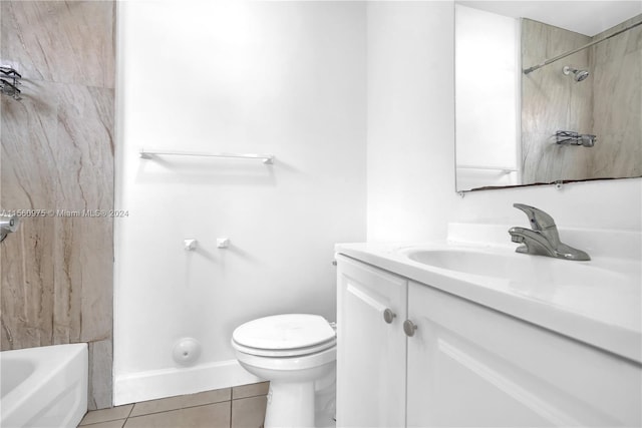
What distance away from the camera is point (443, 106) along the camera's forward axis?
1154 millimetres

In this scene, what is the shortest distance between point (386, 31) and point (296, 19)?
1.69 feet

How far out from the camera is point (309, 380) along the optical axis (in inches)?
44.3

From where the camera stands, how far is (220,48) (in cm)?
153

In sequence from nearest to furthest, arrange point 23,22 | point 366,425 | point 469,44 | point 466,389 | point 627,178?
point 466,389 → point 627,178 → point 366,425 → point 469,44 → point 23,22

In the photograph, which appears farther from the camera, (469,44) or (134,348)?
(134,348)

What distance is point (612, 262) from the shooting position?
61 centimetres

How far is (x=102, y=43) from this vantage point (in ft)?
4.43

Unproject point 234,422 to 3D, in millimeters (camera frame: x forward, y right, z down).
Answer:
(1253, -376, 904)

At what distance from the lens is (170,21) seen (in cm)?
145

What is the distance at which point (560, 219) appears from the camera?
75 centimetres

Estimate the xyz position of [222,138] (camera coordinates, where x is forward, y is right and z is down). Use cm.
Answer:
(152, -52, -40)

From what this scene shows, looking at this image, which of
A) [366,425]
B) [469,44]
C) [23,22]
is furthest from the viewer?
[23,22]

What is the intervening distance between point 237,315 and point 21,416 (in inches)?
31.5

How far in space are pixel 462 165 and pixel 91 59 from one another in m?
1.69

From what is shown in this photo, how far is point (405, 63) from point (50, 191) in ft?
5.67

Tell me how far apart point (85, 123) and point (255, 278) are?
3.52 ft

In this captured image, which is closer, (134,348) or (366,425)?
(366,425)

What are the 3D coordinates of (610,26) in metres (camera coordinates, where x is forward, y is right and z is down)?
(0.68, 0.68, -0.44)

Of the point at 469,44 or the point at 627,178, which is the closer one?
the point at 627,178

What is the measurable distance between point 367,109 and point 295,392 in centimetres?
153

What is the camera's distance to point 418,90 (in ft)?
4.25

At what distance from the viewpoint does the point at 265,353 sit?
1.07 metres
